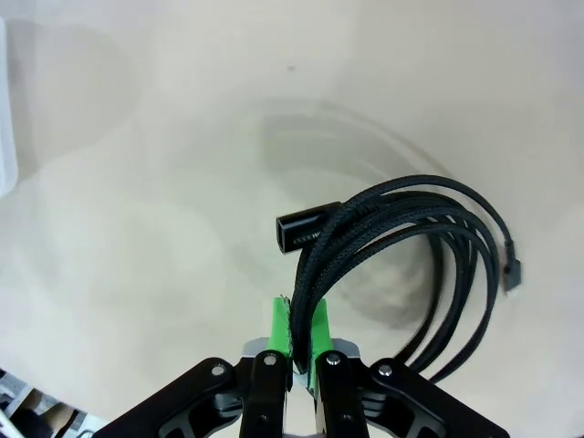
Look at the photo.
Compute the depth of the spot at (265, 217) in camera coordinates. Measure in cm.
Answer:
The camera is 20.4 cm from the spot at (265, 217).
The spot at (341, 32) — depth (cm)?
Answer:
I'd estimate 15.4 cm.
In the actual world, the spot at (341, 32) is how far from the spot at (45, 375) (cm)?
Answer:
Best guess: 60.6 cm.
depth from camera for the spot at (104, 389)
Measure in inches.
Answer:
About 13.5 in from the camera.
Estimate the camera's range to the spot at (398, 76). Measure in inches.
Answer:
The spot at (398, 76) sits about 6.3 in away.
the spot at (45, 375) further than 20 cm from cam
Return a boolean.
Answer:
True
